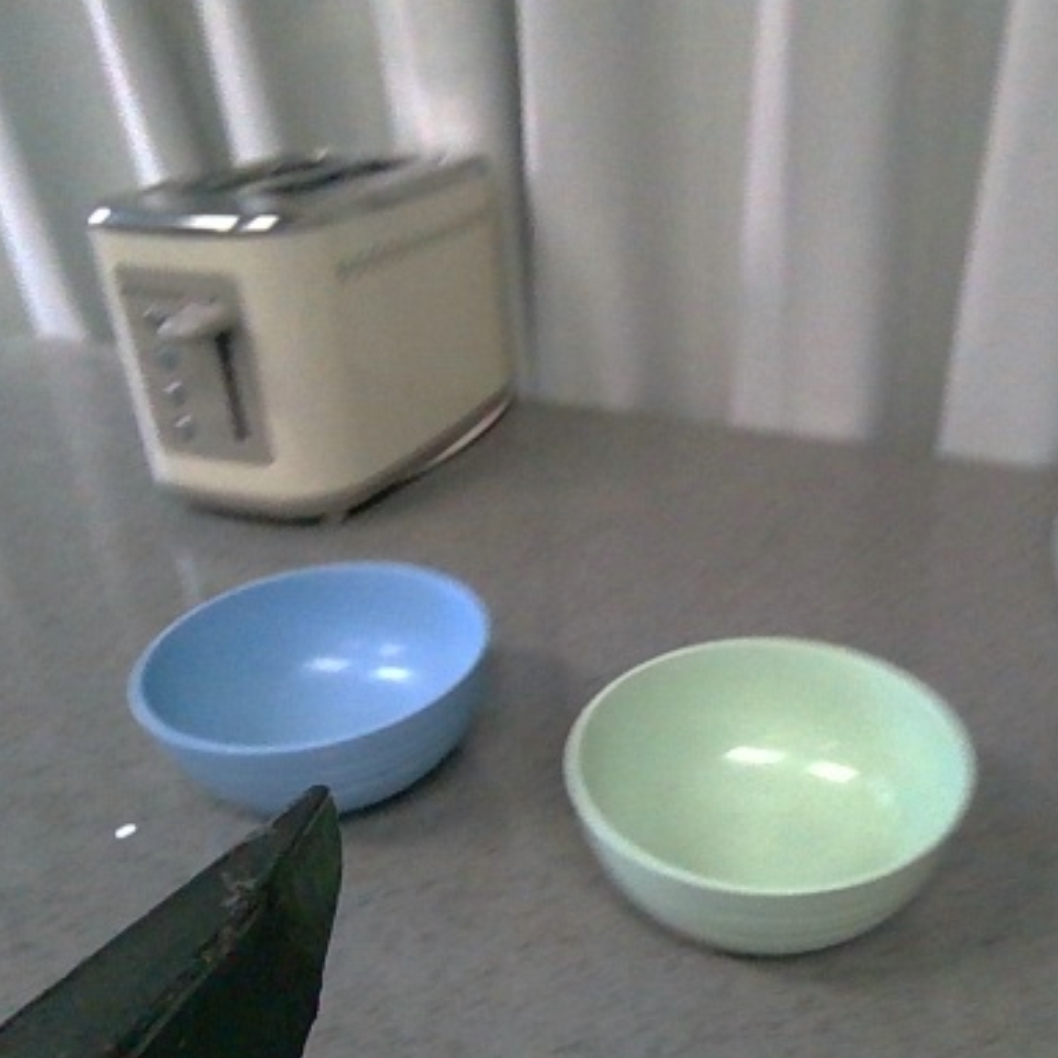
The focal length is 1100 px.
Please work out how wide the green bowl at [767, 789] is. Reply in plain English. -> roughly 12.7 centimetres
Kindly provide the distance between the green bowl at [767, 789] and the blue bowl at [315, 684]. Reply in plain English. -> I get 20.7 centimetres.
I'd like the distance from the camera to the blue bowl at [315, 684]. Reply in plain English. -> Looks like 48.4 centimetres.
Need depth of the green bowl at [767, 789] from the camera. Reply in plain English. -> 42.4 centimetres, roughly.
